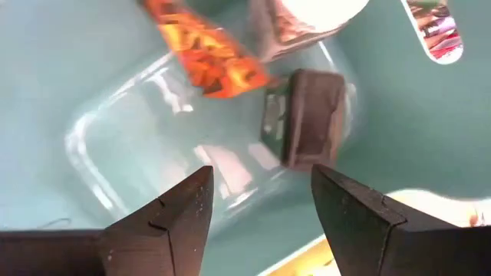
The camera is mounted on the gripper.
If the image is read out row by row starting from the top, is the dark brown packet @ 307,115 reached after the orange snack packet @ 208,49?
Yes
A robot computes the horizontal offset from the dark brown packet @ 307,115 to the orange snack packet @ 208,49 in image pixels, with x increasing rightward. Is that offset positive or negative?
Negative
